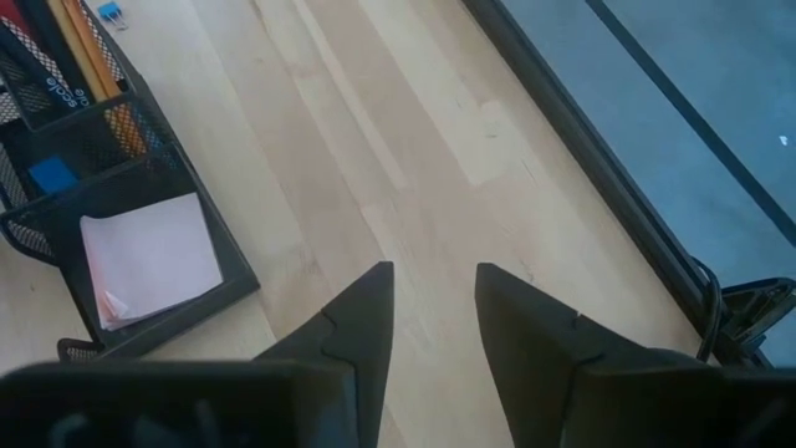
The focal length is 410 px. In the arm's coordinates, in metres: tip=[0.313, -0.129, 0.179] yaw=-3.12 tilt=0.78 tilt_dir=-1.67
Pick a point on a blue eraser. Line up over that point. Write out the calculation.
Blue eraser: at (51, 173)
Going straight down, the gripper lands at: (383, 357)
Offset right in the image: about -0.226 m
Offset up in the image: about 0.111 m
Image right, in the arm's axes = (cos(yaw), sin(yaw)) = (cos(-3.12), sin(-3.12)) = (-1.000, -0.022)
Image up, in the arm's axes = (-sin(yaw), cos(yaw)) = (0.022, -1.000)
Move = offset right * image right + offset up * image up = -0.226 * (-1.000, -0.022) + 0.111 * (0.022, -1.000) = (0.228, -0.106) m
Target = tip + move = (0.313, -0.129) + (0.228, -0.106) = (0.541, -0.235) m
Distance to move = sqrt(0.228^2 + (-0.106)^2) = 0.251 m
Lined up before moving (within 0.02 m)? 0.251 >= 0.02, so no
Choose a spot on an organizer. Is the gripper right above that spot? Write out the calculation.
Organizer: at (112, 138)
Going straight down, the gripper lands at: (383, 357)
Offset right in the image: about -0.174 m
Offset up in the image: about 0.121 m
Image right, in the arm's axes = (cos(yaw), sin(yaw)) = (cos(-3.12), sin(-3.12)) = (-1.000, -0.022)
Image up, in the arm's axes = (-sin(yaw), cos(yaw)) = (0.022, -1.000)
Move = offset right * image right + offset up * image up = -0.174 * (-1.000, -0.022) + 0.121 * (0.022, -1.000) = (0.177, -0.117) m
Target = tip + move = (0.313, -0.129) + (0.177, -0.117) = (0.490, -0.246) m
Distance to move = sqrt(0.177^2 + (-0.117)^2) = 0.212 m
Lined up (within 0.02 m)? 0.212 >= 0.02, so no
